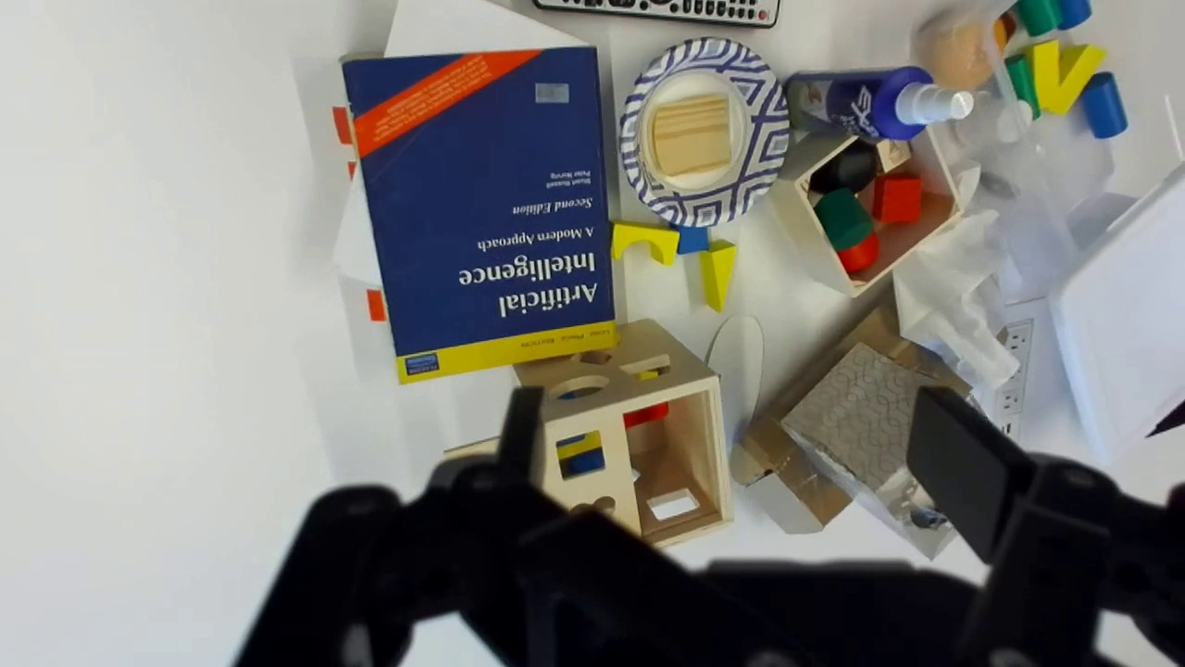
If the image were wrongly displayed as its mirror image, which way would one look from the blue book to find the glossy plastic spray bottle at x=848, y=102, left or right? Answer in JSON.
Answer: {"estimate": "left"}
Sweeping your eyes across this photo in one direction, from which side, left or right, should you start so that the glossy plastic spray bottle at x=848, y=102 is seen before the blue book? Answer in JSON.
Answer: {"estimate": "right"}
